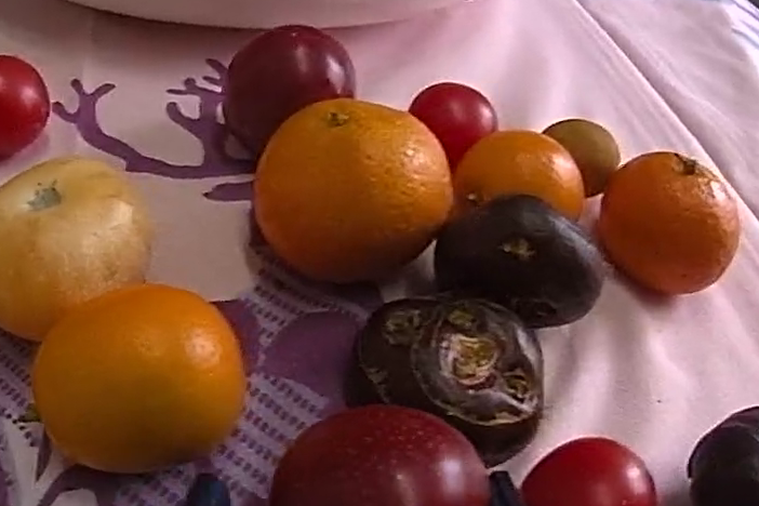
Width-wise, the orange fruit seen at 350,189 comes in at 1.8 inches.
